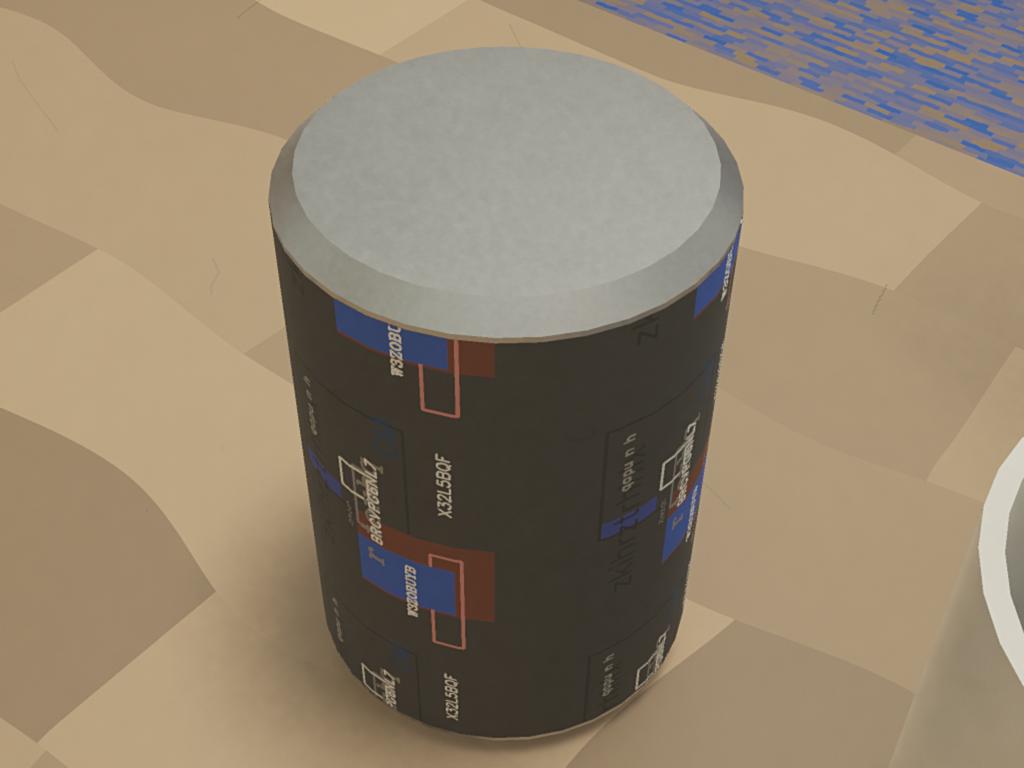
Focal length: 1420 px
<question>Please report the distance between the lens and the can located at (505, 375). I need it in cm. Digits only.</question>
<answer>20.0</answer>
<question>The spot at pixel (763, 733) is how far from the camera (cm)? Digits only.</question>
<answer>27.2</answer>
<question>How far away from the viewer does the spot at pixel (589, 201) sit (cm)? Digits only.</question>
<answer>21.1</answer>
<question>For this image, determine the depth of the spot at pixel (464, 405). I need it in cm. Digits only.</question>
<answer>20.5</answer>
<question>From the spot at pixel (303, 23), how far is the can located at (505, 375) (cm)? Digits only.</question>
<answer>29.4</answer>
